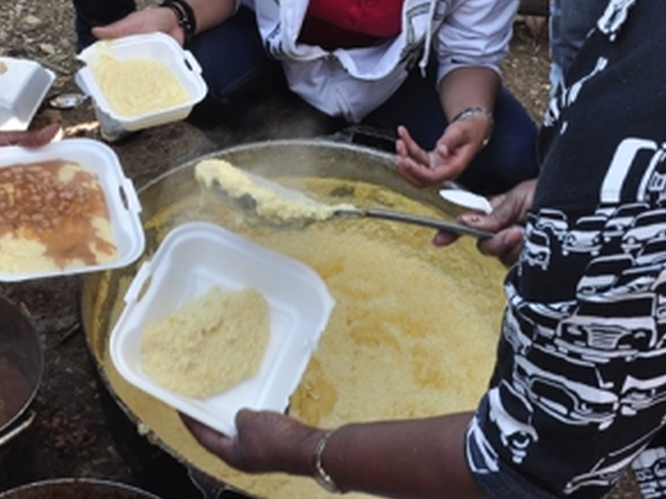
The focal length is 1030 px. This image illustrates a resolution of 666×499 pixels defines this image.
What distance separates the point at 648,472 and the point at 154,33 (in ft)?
6.51

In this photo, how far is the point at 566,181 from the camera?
113 cm

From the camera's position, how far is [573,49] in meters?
3.44

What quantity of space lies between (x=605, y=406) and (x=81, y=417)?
202 cm

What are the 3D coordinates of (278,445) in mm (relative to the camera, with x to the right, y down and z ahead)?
(-98, 341, 1821)

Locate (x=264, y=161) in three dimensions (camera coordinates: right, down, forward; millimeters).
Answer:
(-198, -253, 2948)

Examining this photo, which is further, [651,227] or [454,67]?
[454,67]

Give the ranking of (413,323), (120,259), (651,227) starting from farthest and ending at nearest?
1. (413,323)
2. (120,259)
3. (651,227)

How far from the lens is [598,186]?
1.10 metres

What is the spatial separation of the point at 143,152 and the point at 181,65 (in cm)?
89

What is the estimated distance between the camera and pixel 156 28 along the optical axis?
303 cm

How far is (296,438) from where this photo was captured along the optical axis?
180cm

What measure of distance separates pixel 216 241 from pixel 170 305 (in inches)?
8.6

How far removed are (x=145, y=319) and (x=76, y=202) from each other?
346 millimetres

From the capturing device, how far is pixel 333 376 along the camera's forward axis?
2.81 meters

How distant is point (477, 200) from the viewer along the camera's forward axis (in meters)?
2.73

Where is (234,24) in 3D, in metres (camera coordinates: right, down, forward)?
(-0.31, -0.72, 3.25)

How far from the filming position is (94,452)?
2880mm

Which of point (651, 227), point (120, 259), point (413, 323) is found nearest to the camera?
point (651, 227)

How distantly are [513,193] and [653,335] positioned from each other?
55.9 inches

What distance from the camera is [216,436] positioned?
2.02 metres

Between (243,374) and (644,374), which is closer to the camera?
(644,374)

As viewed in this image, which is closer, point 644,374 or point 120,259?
point 644,374
